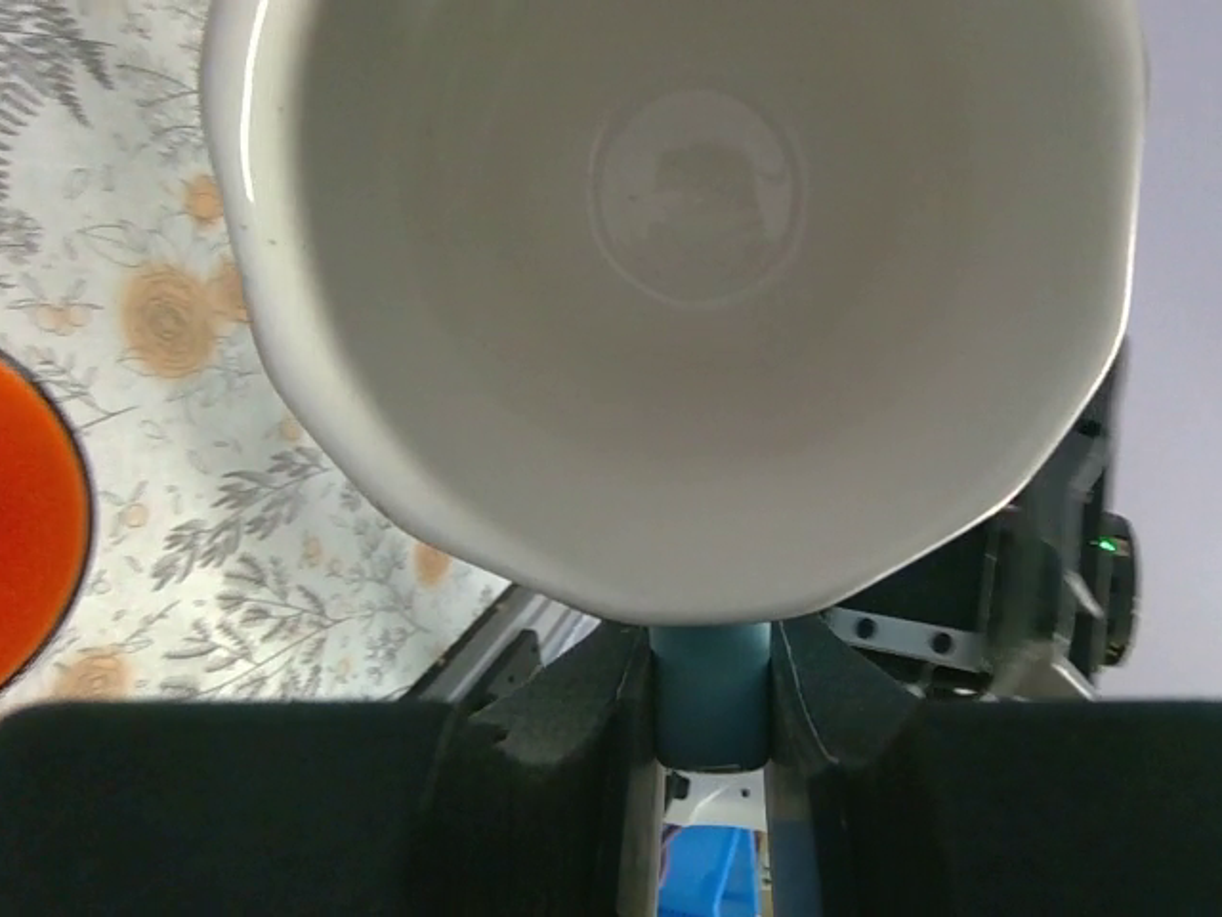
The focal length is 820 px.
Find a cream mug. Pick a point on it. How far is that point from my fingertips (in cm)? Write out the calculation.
Where the fingertips would meet: pixel (719, 571), depth: about 14.9 cm
Cream mug: pixel (684, 256), depth: about 9.4 cm
Forward = object depth - fingertip depth = 9.4 - 14.9 = -5.5 cm
Right of the fingertips: about -0.3 cm
Down from the fingertips: about -4.3 cm
Distance = sqrt(forward^2 + right^2 + down^2) = sqrt((-5.5)^2 + (-0.3)^2 + (-4.3)^2) = 7.0 cm
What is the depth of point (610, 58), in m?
0.085
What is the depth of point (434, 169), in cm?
7.9
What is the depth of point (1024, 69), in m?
0.075
